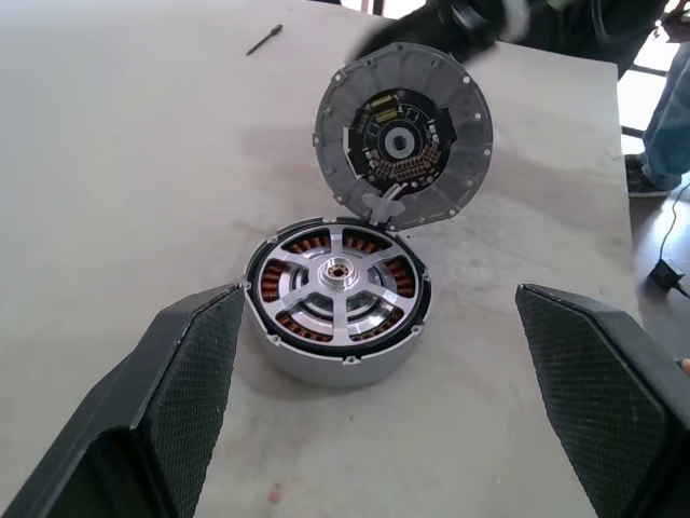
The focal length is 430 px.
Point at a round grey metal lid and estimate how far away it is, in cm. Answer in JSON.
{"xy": [403, 134], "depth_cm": 21.1}
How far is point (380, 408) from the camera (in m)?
0.191
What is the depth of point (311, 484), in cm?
16.7
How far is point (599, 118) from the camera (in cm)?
43.1
